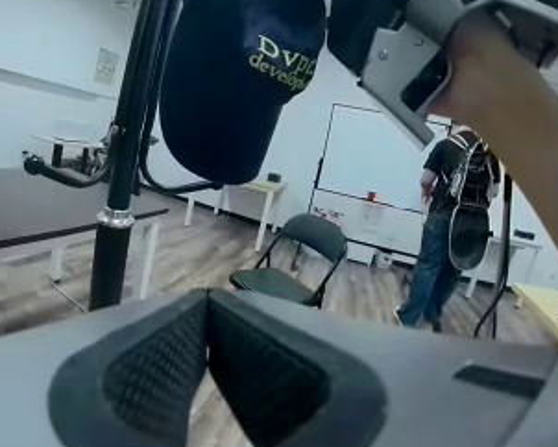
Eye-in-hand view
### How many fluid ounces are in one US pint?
16 fluid ounces

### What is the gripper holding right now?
Nothing

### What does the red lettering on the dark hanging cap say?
The lettering on the cap is yellow, not red, and the readable part says "develop".

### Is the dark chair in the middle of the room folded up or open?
Open

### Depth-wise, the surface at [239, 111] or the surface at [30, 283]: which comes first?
the surface at [239, 111]

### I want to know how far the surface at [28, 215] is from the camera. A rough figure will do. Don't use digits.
twenty-seven inches

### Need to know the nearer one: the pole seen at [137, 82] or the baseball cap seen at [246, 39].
the baseball cap

